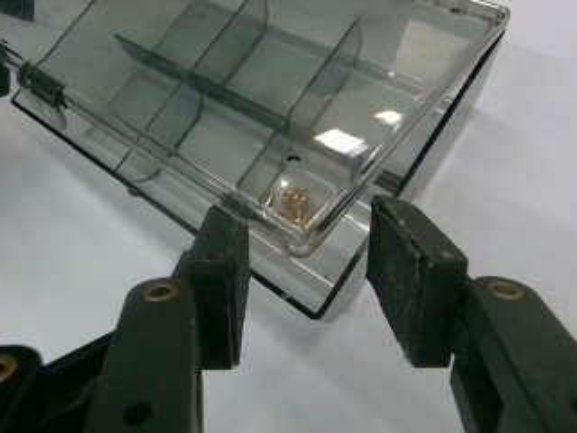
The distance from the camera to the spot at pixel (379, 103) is 18.7 cm.
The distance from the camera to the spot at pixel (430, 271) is 7.2 cm.
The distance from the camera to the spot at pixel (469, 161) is 17.0 cm.
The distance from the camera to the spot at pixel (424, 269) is 7.3 cm.
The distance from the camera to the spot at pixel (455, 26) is 14.6 cm.
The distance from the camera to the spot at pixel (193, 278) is 7.3 cm.
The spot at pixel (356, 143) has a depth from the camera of 18.3 cm.
